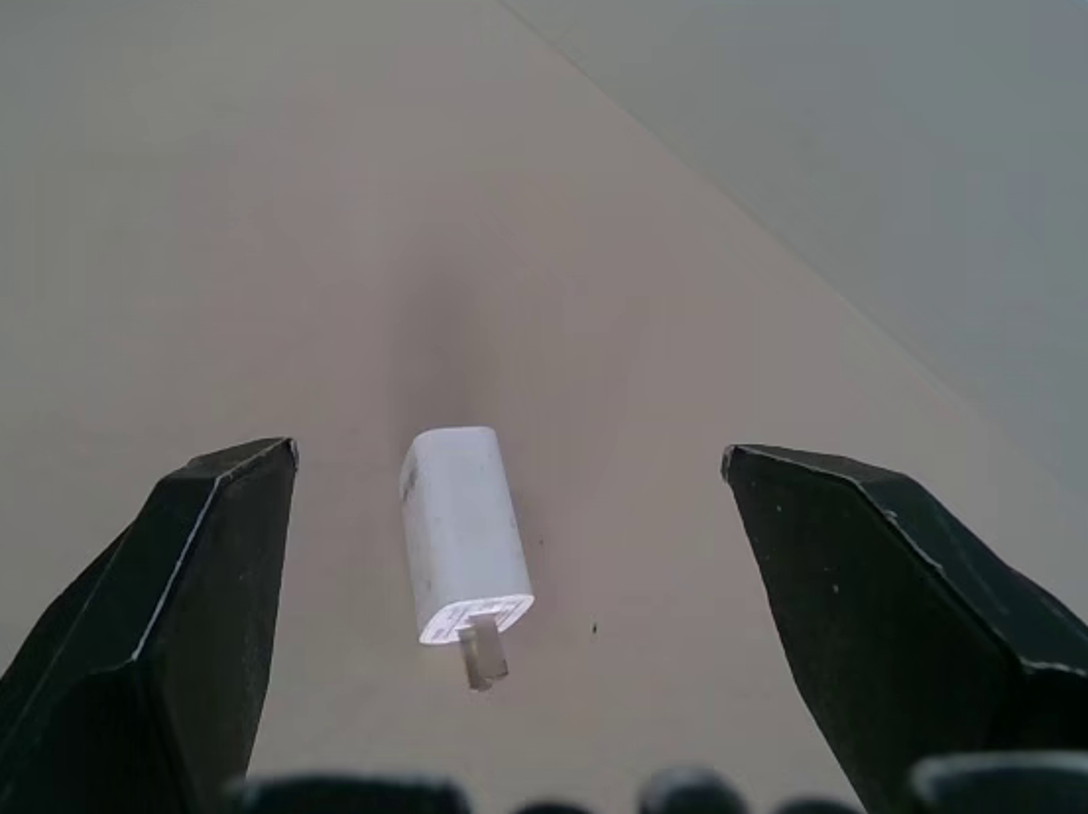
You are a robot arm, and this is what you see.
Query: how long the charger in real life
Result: approx. 6.6 cm
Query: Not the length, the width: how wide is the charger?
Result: approx. 2.9 cm
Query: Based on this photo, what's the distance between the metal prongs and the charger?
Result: approx. 3.1 cm
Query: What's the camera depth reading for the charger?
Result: approx. 18.9 cm
